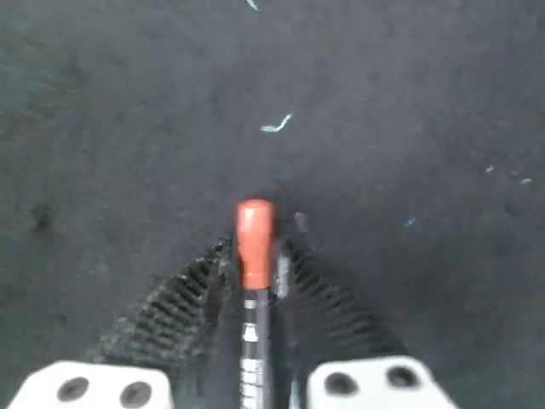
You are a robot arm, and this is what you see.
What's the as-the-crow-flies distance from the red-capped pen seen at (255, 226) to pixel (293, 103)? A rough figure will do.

roughly 4 cm

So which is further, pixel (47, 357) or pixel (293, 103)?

pixel (47, 357)

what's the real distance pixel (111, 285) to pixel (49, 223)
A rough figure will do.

roughly 3 cm

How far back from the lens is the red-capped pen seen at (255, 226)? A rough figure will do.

roughly 12 cm

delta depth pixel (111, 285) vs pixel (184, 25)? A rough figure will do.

roughly 2 cm

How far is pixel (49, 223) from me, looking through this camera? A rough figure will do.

roughly 13 cm

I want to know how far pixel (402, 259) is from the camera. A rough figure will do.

roughly 13 cm

